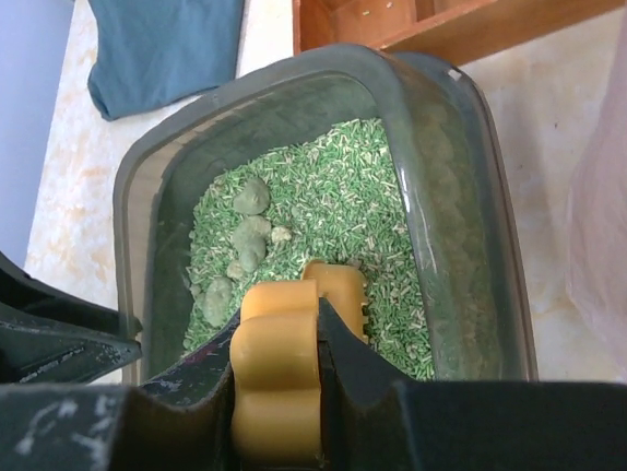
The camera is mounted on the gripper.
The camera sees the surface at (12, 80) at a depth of 65 centimetres.
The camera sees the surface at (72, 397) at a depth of 4 centimetres.
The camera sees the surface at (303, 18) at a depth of 31 centimetres.
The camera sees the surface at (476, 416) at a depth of 4 centimetres.
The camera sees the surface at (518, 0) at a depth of 23 centimetres.
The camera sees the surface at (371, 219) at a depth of 28 centimetres.
